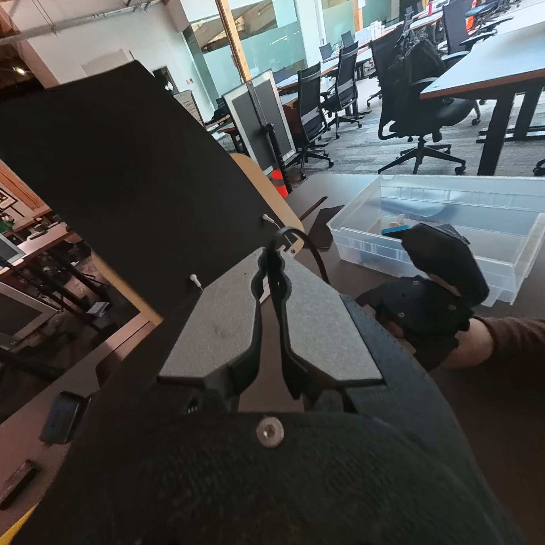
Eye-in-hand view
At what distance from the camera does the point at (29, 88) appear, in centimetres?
It's about 480.7 centimetres away.
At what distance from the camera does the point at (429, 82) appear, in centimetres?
Close to 145.9 centimetres.
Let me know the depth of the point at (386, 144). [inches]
Estimated at 109.4 inches.
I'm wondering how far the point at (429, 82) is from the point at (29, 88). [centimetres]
It comes to 746.0 centimetres.
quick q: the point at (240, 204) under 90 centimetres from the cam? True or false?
true
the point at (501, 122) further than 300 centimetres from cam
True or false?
false
